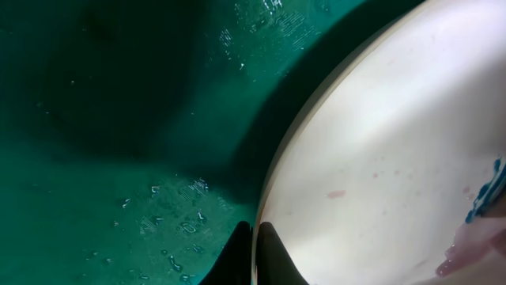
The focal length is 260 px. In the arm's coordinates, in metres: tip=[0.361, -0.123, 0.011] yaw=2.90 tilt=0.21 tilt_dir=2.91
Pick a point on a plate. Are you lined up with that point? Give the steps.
Plate: pixel (379, 150)
Spot straight below the gripper: (245, 210)
Offset right in the image ≈ 0.053 m
Offset up in the image ≈ 0.026 m
Image right, in the arm's axes = (cos(yaw), sin(yaw)) = (cos(2.90), sin(2.90)) = (-0.971, 0.239)
Image up, in the arm's axes = (-sin(yaw), cos(yaw)) = (-0.239, -0.971)
Move = offset right × image right + offset up × image up = 0.053 × (-0.971, 0.239) + 0.026 × (-0.239, -0.971) = (-0.058, -0.013) m
Goal = tip + move = (0.361, -0.123) + (-0.058, -0.013) = (0.303, -0.136) m
Distance to move = √((-0.058)² + (-0.013)²) = 0.059 m
Lined up (within 0.02 m)? 0.059 ≥ 0.02, so no
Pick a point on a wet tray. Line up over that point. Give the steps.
Wet tray: pixel (118, 158)
Spot straight below the gripper: (245, 210)
Offset right in the image ≈ -0.043 m
Offset up in the image ≈ 0.029 m
Image right, in the arm's axes = (cos(yaw), sin(yaw)) = (cos(2.90), sin(2.90)) = (-0.971, 0.239)
Image up, in the arm's axes = (-sin(yaw), cos(yaw)) = (-0.239, -0.971)
Move = offset right × image right + offset up × image up = -0.043 × (-0.971, 0.239) + 0.029 × (-0.239, -0.971) = (0.035, -0.038) m
Goal = tip + move = (0.361, -0.123) + (0.035, -0.038) = (0.396, -0.161) m
Distance to move = √(0.035² + (-0.038)²) = 0.052 m
Lined up already (within 0.02 m)? 0.052 ≥ 0.02, so no
